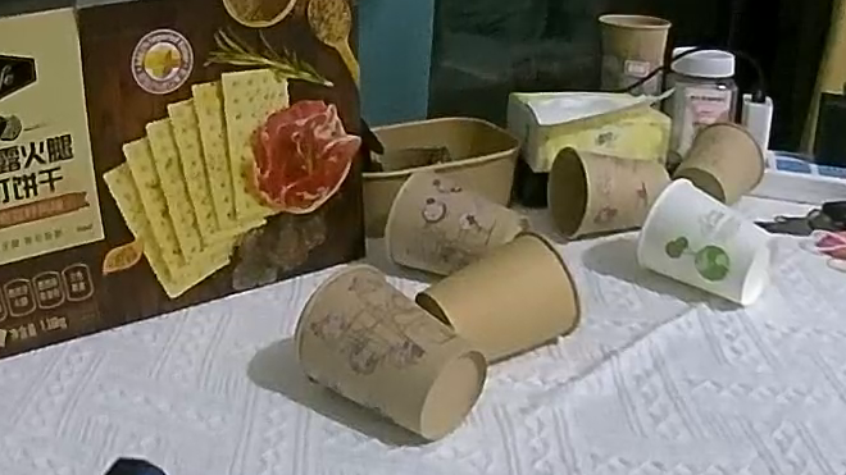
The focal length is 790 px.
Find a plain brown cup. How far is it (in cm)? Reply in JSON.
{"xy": [506, 296], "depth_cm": 45.4}
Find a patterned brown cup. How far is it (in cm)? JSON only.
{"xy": [391, 354], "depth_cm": 38.8}
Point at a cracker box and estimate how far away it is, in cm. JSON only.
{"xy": [128, 159], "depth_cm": 45.8}
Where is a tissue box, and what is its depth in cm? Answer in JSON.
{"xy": [596, 127], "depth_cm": 66.4}
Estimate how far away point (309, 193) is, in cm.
55.3
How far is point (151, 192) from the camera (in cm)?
47.6
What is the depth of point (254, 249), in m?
0.538
